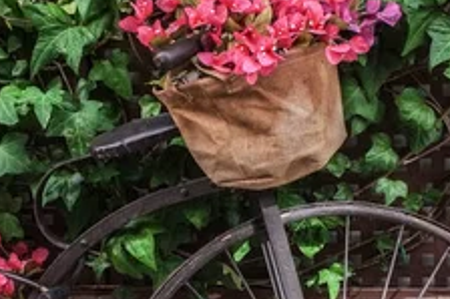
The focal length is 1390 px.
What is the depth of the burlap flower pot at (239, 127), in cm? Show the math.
Endpoints: (161, 104), (337, 67)
Actual span: about 36.5 cm
Span in pixels = sqrt((337 - 161)^2 + (104 - 67)^2) = 180 px
Depth = focal length * actual span / span in pixels = 1390 * 36.5 / 180 = 281.9 cm
